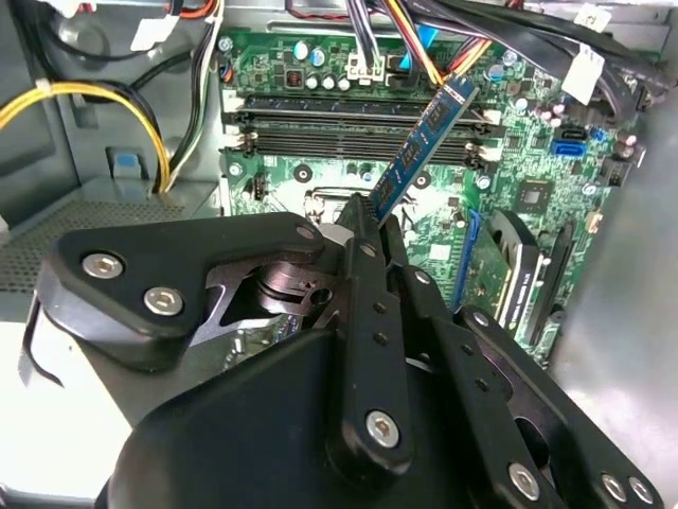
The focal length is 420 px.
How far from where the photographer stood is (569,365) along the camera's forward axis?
306 mm

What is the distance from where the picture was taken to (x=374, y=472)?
6.1 cm

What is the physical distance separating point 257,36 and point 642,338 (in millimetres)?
274

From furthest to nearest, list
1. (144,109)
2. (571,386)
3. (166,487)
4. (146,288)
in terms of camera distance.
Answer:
(571,386) > (144,109) > (146,288) > (166,487)

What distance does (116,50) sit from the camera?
0.25 metres

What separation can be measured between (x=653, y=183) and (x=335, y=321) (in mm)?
226

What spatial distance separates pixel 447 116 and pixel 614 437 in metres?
0.23

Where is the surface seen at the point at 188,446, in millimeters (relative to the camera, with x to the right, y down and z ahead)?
(-20, 26, 56)

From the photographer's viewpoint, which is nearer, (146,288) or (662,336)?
(146,288)

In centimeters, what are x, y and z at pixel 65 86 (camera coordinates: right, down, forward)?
(-12.4, -7.5, 18.8)

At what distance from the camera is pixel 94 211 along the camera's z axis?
9.50 inches

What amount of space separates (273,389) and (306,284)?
2.01 inches

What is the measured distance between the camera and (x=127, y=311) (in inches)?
2.68

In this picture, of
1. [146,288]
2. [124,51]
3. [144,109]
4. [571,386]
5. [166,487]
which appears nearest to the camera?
[166,487]

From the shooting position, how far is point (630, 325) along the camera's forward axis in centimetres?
24.4

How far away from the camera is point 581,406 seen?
0.948 feet

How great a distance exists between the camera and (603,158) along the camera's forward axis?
0.25 meters

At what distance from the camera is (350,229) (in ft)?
0.51

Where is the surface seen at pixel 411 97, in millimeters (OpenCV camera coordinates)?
(42, -88, 238)

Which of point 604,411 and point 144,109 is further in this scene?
point 604,411

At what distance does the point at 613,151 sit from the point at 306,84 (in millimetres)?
184

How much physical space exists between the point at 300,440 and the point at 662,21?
0.28 m

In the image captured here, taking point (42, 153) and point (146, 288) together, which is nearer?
point (146, 288)
